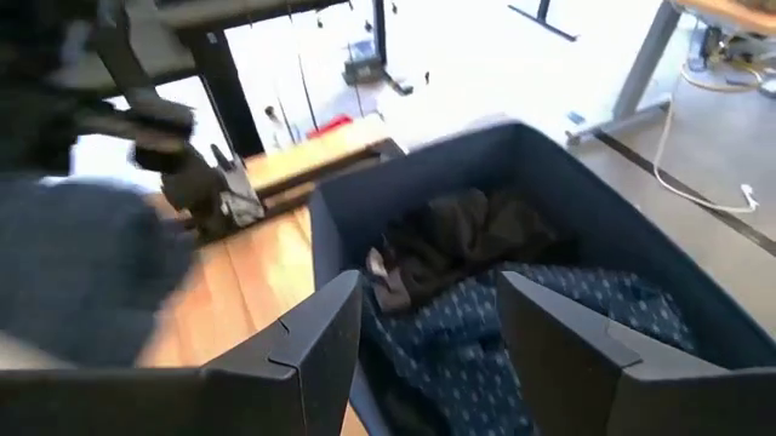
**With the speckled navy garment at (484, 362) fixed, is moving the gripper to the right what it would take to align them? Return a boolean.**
True

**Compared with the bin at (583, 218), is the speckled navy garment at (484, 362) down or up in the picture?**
down

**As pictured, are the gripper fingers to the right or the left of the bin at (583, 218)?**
left

